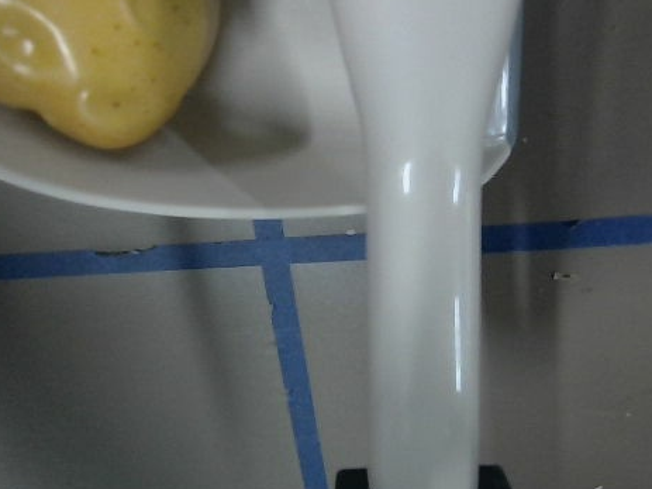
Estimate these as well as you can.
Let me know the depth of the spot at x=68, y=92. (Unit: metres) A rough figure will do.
About 0.15 m.
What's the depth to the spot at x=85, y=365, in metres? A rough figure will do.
About 0.25 m.
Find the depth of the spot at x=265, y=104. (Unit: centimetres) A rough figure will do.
About 20 cm.
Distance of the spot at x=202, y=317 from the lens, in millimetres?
About 236 mm.
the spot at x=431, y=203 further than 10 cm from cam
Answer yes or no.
Yes.
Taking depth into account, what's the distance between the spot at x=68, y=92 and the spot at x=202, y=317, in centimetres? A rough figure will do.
About 10 cm.
